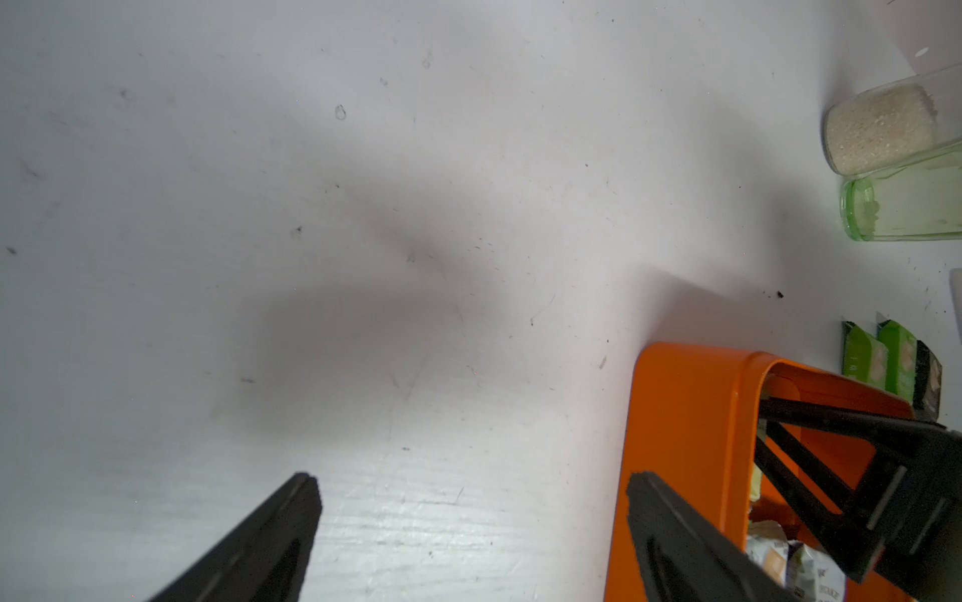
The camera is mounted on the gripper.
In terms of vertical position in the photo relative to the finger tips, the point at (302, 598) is further down.
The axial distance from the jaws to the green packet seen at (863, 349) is 17.8 cm.
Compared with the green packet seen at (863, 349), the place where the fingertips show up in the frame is lower.
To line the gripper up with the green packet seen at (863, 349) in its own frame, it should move 33.8 cm to the right and 8.4 cm down.
